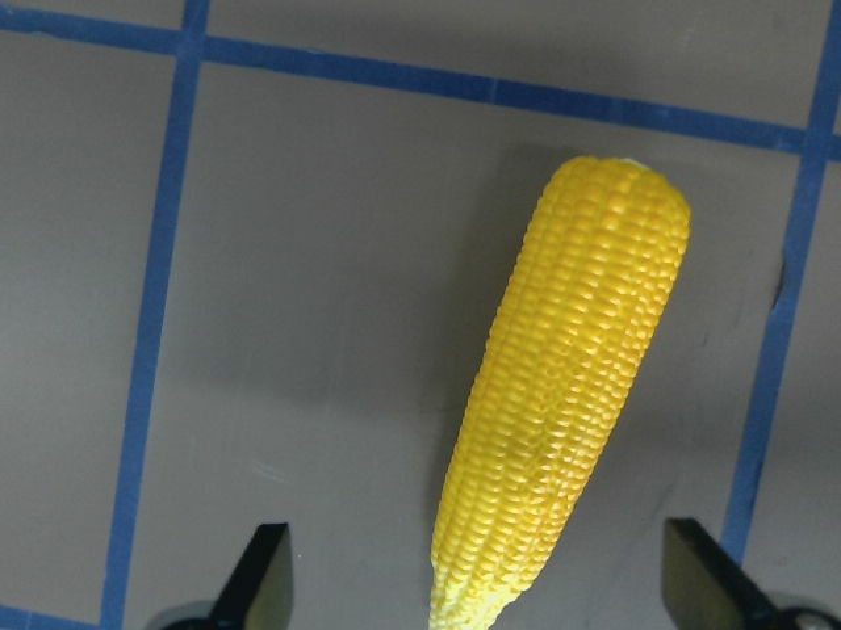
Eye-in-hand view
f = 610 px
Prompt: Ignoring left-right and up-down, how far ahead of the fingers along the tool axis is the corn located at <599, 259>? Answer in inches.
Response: 1.2

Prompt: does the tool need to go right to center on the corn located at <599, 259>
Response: Yes

